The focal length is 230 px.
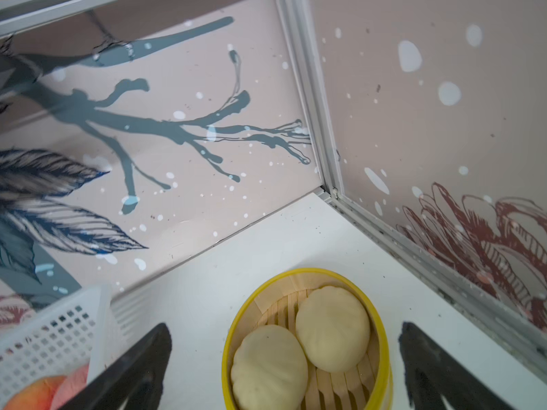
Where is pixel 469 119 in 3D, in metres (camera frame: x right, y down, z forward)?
(0.204, -0.083, 0.229)

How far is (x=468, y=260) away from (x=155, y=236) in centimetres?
55.9

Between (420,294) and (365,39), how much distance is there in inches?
12.56

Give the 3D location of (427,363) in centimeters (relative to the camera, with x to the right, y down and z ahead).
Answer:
(5.1, 4.9, 7.5)

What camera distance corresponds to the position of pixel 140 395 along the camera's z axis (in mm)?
83

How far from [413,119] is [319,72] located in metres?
0.214

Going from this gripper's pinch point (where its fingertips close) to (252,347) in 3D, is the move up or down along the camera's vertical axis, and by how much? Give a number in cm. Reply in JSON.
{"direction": "down", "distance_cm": 8.3}

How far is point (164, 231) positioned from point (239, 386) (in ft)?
1.231

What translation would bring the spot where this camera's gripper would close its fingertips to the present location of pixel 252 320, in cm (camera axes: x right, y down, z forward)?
(-2.8, 7.7, 17.8)

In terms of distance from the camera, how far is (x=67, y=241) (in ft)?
1.497

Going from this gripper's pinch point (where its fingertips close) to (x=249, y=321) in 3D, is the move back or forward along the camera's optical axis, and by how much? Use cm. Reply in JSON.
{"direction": "forward", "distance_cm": 17.5}

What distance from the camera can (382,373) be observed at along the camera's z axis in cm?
18.3

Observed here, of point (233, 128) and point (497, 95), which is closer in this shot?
point (497, 95)

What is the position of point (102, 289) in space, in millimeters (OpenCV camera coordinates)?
(-235, 108, 328)

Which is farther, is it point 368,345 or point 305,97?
point 305,97

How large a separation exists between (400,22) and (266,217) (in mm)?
403

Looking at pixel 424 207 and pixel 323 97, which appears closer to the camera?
pixel 424 207

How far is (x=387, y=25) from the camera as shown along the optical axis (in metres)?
0.266

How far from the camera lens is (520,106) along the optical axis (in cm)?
18.7

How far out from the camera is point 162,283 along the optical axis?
1.513ft

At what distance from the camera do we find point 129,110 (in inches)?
16.37

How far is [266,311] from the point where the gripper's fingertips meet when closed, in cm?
20.4

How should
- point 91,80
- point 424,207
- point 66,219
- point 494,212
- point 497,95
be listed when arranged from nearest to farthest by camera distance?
point 497,95 → point 494,212 → point 424,207 → point 91,80 → point 66,219

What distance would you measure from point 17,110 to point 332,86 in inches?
19.94

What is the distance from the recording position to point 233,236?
0.509m

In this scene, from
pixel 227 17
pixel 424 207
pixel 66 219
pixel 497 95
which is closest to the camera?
pixel 497 95

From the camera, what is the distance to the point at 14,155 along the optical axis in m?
0.387
